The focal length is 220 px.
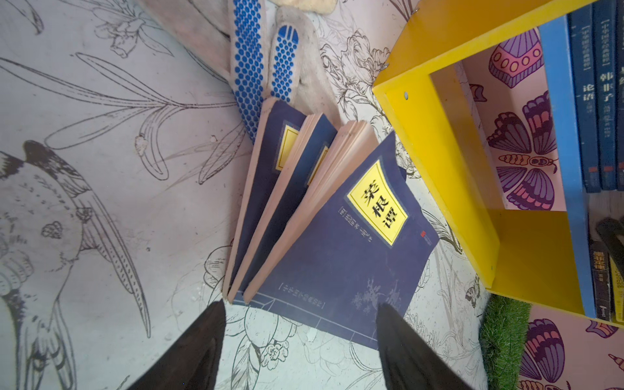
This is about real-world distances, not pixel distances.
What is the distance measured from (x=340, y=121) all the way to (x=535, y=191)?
2.214 feet

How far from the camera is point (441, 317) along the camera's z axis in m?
0.36

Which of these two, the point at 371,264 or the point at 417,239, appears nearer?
the point at 371,264

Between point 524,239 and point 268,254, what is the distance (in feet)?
2.04

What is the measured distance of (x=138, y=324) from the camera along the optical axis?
11.9 centimetres

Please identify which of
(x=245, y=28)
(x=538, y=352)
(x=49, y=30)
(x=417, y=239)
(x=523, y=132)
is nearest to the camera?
(x=49, y=30)

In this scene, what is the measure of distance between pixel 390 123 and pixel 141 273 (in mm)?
283

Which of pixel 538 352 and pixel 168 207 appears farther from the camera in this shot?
pixel 538 352

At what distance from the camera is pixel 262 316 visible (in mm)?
167

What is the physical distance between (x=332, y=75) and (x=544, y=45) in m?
0.16

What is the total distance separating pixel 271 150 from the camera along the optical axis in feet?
0.48

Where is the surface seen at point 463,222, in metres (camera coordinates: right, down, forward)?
(0.262, 0.045, 0.398)

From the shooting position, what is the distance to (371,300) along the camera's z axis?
20.4 centimetres

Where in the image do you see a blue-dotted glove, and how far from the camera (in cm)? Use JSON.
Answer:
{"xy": [249, 67], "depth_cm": 14.5}

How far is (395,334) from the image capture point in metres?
0.08

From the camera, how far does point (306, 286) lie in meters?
0.15

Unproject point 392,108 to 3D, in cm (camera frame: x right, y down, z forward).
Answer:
(9.4, -9.7, 26.4)

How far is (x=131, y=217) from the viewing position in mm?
117
